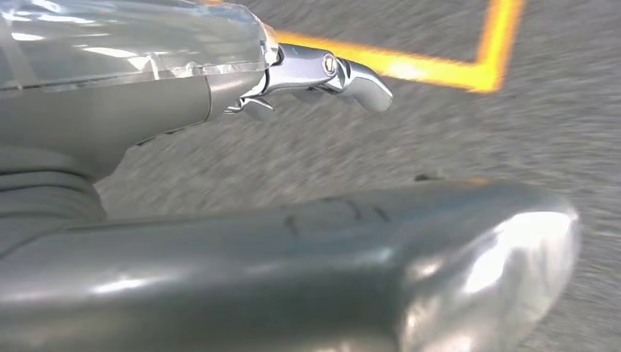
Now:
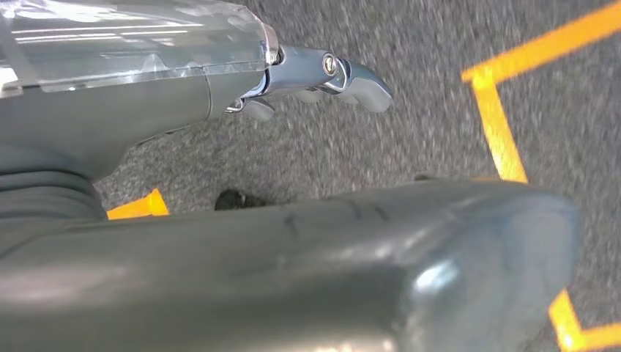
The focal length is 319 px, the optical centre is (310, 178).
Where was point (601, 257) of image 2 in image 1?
out of view
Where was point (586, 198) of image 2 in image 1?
[579, 325]
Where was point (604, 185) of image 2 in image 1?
[595, 313]
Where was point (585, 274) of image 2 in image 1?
out of view
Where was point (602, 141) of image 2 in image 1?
[589, 272]
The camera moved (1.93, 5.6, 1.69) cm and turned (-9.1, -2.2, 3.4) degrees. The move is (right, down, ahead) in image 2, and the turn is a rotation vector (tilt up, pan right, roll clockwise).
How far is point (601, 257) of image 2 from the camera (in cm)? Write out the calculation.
Same point in image 1: out of view, so can't triangulate
Depth by eye ≈ 29.4 cm
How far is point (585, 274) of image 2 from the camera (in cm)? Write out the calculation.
Same point in image 1: out of view, so can't triangulate
Depth by eye ≈ 30.0 cm
